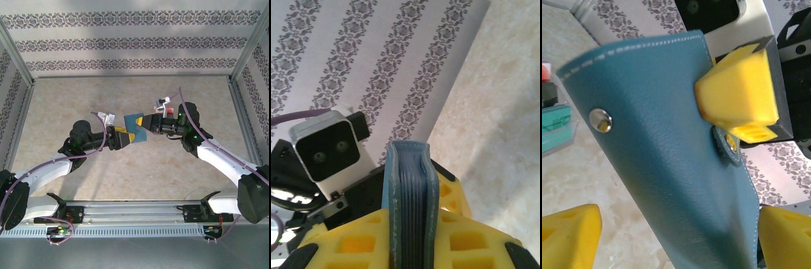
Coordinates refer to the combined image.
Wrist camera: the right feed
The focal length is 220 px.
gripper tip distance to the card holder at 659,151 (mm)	43
